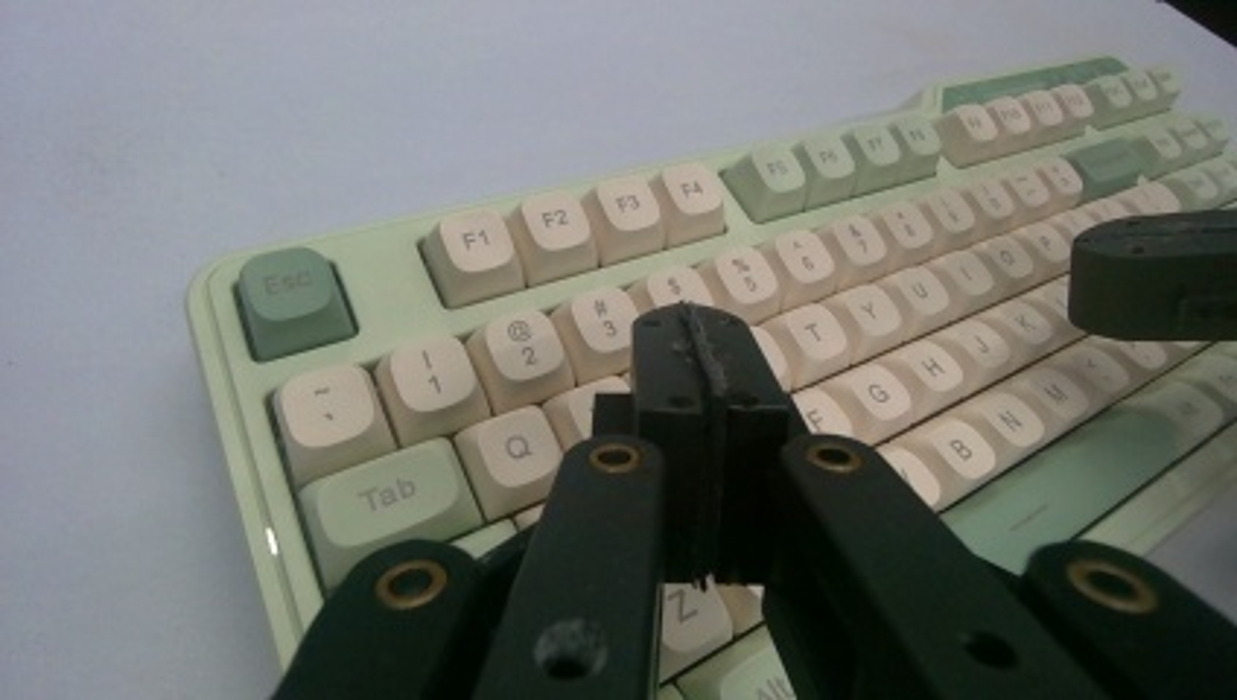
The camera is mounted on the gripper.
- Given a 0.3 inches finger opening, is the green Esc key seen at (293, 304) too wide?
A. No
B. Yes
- B.
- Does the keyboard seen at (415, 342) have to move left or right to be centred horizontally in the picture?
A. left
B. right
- B.
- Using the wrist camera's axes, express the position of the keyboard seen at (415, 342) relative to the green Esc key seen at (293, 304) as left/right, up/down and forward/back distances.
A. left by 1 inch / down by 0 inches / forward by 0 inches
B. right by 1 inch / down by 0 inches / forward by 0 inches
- B.
